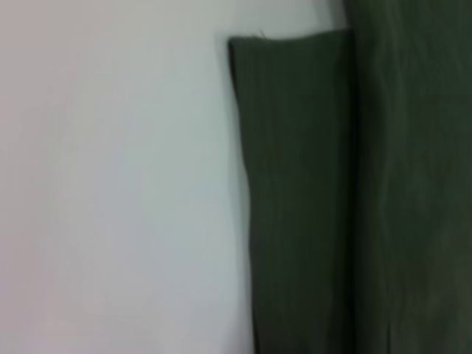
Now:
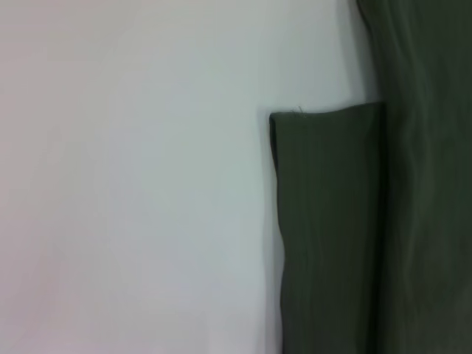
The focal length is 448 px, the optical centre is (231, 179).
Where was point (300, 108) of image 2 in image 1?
[262, 33]
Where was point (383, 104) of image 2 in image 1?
[352, 32]
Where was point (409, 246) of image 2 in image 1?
[383, 182]
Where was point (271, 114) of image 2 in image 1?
[230, 39]
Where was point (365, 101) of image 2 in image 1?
[332, 28]
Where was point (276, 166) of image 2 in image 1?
[238, 97]
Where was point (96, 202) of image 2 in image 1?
[24, 135]
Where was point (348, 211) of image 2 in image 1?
[317, 147]
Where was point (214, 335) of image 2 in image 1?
[174, 284]
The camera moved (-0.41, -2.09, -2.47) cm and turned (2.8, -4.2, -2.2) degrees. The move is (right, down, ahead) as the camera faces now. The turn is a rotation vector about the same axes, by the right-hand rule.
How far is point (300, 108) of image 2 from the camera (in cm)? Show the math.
In image 1: (262, 33)
Lens distortion: small
Without the rotation = (262, 33) rotated by (-2.8, 4.2, 2.2) degrees = (300, 58)
Disparity in y = 58 - 108 = -50 px
Pixels from centre = 58 - 179 = -121 px
Depth = (focal length * move down - pixels from centre * move ahead) / disparity = (448 * (-2.09) - (-121) * (-2.47)) / (-50) = (-936.32 - 298.87) / (-50) = -1235.19 / (-50) = 24.7 cm
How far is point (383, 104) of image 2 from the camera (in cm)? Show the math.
In image 1: (352, 32)
Lens distortion: small
Without the rotation = (352, 32) rotated by (-2.8, 4.2, 2.2) degrees = (391, 58)
Disparity in y = 58 - 104 = -46 px
Pixels from centre = 58 - 179 = -121 px
Depth = (focal length * move down - pixels from centre * move ahead) / disparity = (448 * (-2.09) - (-121) * (-2.47)) / (-46) = (-936.32 - 298.87) / (-46) = -1235.19 / (-46) = 26.9 cm
